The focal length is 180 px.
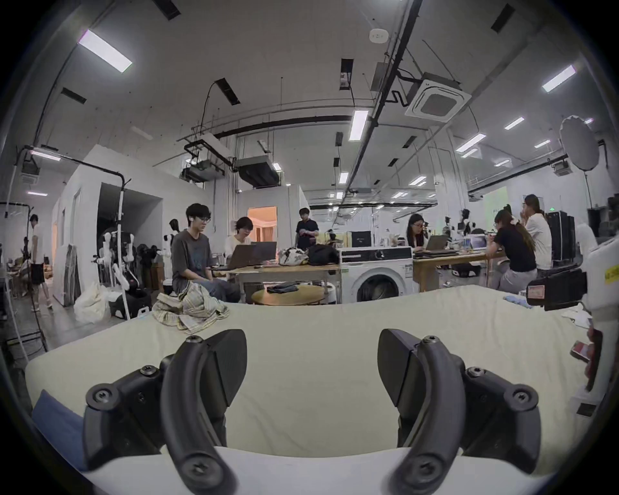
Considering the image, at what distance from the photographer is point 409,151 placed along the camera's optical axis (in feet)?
21.749

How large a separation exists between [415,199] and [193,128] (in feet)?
29.740

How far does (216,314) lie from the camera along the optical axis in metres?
0.717

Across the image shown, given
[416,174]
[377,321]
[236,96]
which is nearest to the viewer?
[377,321]

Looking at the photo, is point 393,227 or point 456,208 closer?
point 456,208

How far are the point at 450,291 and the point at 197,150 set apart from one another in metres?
6.148

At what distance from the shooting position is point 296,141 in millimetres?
6245

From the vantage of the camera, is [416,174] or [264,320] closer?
[264,320]

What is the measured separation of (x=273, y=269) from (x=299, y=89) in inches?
170.12

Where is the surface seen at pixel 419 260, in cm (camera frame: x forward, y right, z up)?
(126.6, 85.6, -9.6)

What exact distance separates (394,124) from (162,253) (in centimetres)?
781.6

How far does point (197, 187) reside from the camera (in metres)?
5.081

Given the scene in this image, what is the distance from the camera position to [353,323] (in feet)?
2.198

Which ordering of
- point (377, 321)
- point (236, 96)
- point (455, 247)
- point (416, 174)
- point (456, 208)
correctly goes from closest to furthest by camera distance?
point (377, 321), point (455, 247), point (236, 96), point (456, 208), point (416, 174)

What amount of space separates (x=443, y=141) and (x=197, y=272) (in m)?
8.134

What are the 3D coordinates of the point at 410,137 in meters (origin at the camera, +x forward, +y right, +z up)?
(5.851, 4.101, 4.498)

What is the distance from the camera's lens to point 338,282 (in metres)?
1.384

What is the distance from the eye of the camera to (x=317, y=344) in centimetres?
52.9

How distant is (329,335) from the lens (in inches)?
23.16

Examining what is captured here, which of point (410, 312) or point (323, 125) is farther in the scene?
point (323, 125)

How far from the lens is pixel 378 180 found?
26.752 feet

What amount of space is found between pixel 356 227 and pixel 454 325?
773.3 cm

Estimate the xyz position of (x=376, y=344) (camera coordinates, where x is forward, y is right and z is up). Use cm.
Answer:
(48.8, 20.2, -29.3)
